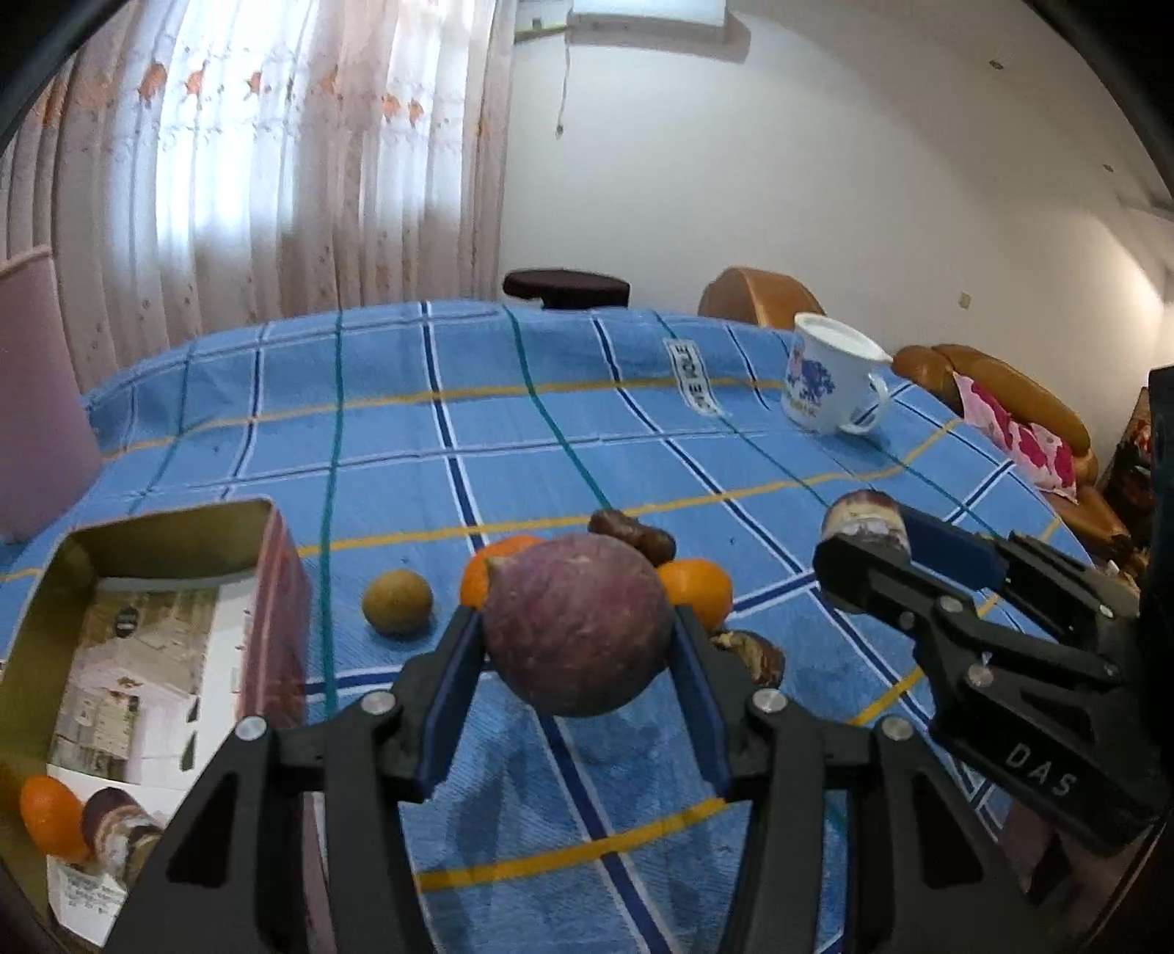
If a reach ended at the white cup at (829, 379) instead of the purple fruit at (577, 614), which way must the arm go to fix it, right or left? left
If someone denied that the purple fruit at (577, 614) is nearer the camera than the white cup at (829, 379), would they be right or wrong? wrong
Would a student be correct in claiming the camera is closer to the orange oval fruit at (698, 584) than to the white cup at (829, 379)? yes
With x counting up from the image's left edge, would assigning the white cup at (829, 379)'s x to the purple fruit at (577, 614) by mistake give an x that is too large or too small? too large
